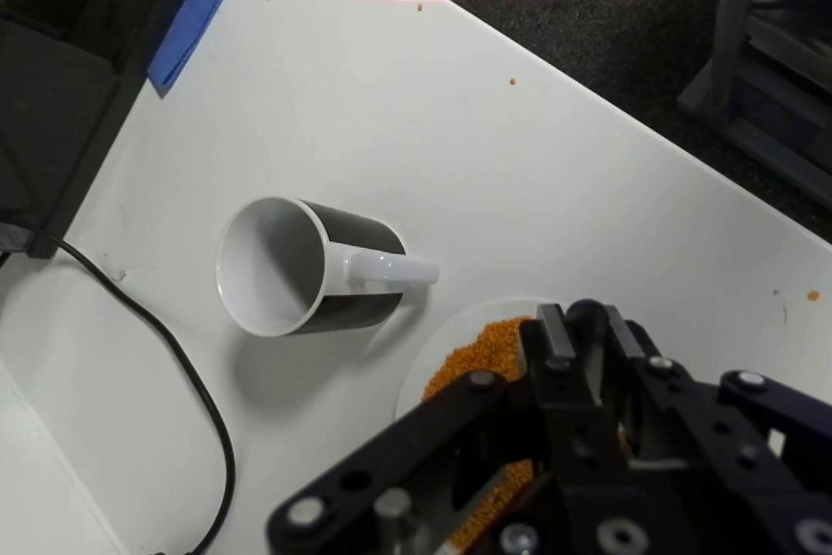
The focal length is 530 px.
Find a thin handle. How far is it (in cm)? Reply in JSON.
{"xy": [374, 267], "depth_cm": 31.2}
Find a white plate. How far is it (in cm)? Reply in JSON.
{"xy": [456, 334], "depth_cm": 37.1}
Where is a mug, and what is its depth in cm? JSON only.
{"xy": [285, 274], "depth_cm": 38.1}
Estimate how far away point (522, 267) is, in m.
0.364
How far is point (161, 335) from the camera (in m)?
0.486
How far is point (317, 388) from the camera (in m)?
0.421
